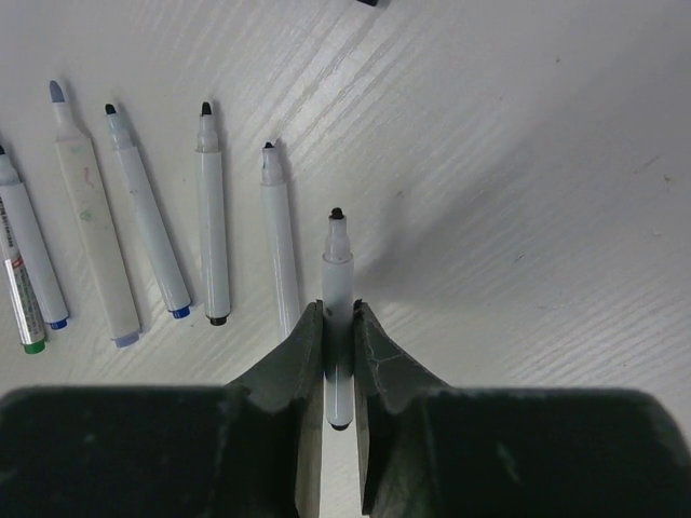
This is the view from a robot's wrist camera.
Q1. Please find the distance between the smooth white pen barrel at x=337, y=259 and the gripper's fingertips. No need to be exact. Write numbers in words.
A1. thirty-one millimetres

